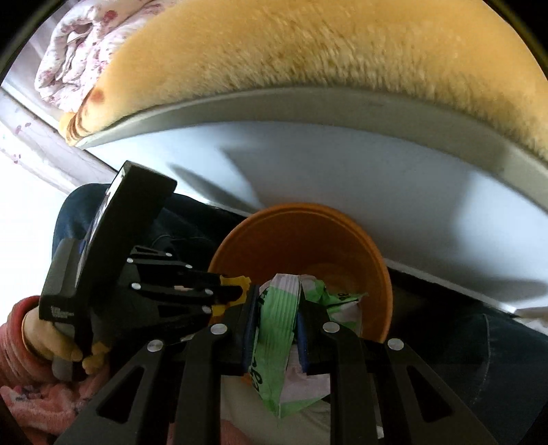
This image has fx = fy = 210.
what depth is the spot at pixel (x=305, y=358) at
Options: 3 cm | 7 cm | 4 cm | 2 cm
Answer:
7 cm
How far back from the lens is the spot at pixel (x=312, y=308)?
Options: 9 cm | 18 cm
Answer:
9 cm
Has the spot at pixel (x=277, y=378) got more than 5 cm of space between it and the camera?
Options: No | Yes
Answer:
Yes
